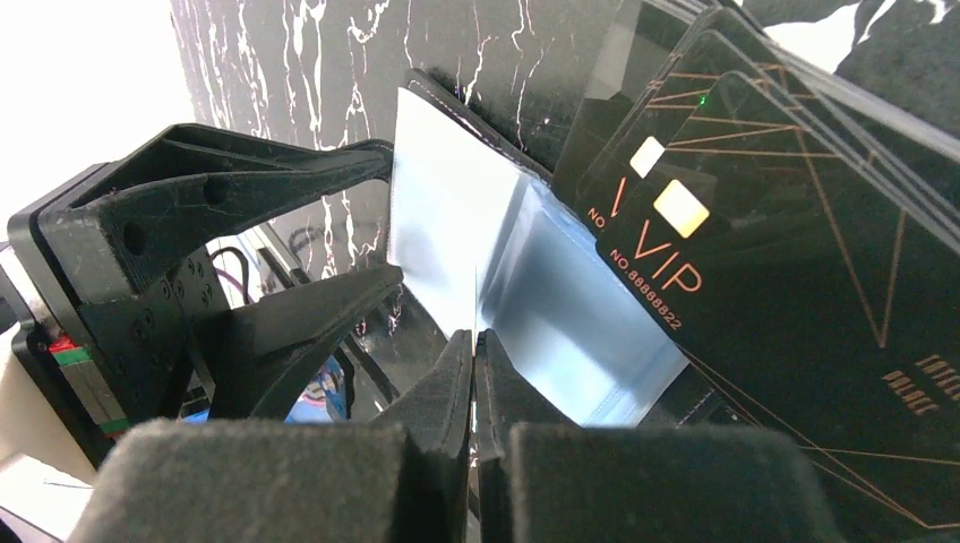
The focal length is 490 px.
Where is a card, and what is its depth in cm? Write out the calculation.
Position in the image: (791, 277)
Opposite edges: (728, 400), (920, 226)
Span in pixels = sqrt((920 - 728)^2 + (400 - 226)^2) = 259 px
Actual span ≈ 5.1 cm
Depth = focal length * actual span / span in pixels = 490 * 5.1 / 259 = 9.6 cm
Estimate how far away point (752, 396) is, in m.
0.107
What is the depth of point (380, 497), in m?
0.032
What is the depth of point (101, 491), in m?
0.031
